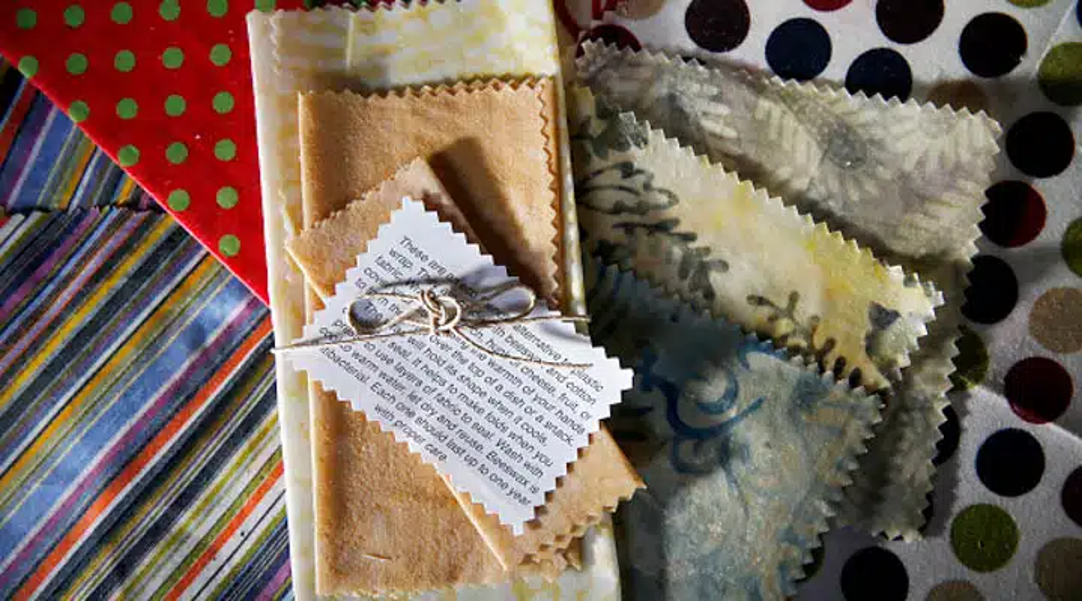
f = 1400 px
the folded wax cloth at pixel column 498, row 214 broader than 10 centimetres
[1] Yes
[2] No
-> 2
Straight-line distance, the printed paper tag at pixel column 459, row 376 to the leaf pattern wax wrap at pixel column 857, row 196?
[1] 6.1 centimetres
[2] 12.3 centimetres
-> 2
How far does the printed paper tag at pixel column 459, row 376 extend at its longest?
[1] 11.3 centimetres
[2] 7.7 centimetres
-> 2
